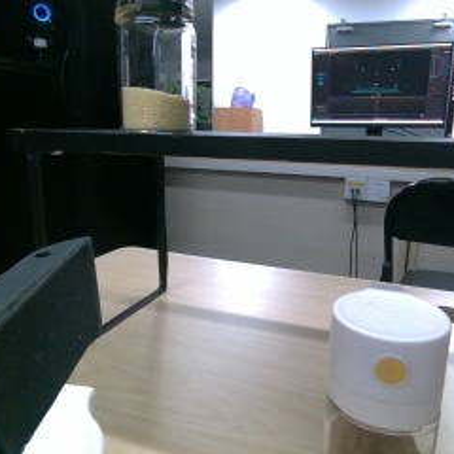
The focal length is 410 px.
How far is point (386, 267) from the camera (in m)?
1.108
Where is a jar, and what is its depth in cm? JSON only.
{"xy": [154, 23], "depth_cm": 28.7}
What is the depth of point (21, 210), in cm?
148.9
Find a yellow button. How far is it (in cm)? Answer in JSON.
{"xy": [390, 367], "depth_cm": 18.9}
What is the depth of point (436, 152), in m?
0.237
